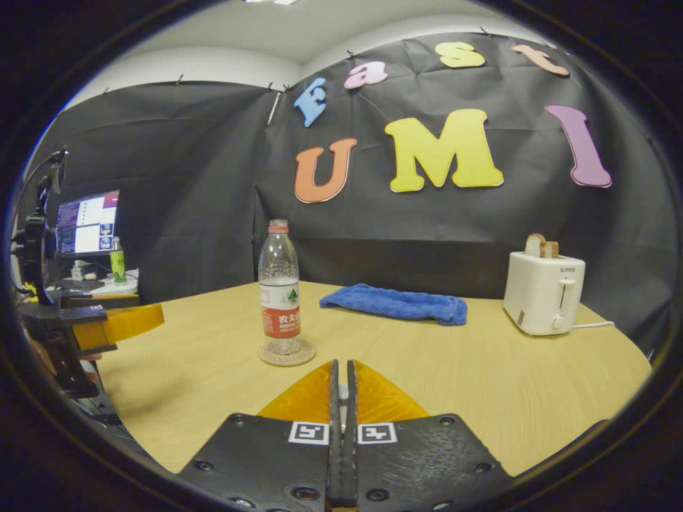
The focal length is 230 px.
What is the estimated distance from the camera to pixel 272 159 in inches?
47.15

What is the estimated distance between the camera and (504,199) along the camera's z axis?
531 millimetres

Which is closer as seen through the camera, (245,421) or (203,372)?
(245,421)

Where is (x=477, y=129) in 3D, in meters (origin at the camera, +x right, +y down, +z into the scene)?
(0.416, -0.464, 0.540)

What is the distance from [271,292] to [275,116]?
4.724 feet

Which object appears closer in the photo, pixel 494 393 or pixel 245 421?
pixel 245 421

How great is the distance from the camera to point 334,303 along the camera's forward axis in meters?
0.619

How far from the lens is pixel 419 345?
360 millimetres

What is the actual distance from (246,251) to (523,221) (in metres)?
1.294

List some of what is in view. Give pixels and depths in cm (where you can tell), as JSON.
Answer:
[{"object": "white toaster", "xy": [543, 291]}, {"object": "blue towel", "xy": [395, 304], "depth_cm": 54.6}, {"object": "bottle", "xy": [279, 291], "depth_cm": 32.0}]

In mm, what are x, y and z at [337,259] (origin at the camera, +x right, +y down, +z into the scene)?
(-15, 12, 934)

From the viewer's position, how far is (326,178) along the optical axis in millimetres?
958

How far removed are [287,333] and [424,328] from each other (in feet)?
0.898

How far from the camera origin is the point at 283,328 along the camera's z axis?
1.068ft

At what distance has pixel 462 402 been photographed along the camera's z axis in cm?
19.3

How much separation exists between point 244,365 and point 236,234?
1.063 metres

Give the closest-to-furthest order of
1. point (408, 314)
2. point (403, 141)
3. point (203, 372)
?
point (203, 372) → point (408, 314) → point (403, 141)

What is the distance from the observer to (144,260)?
0.913 m
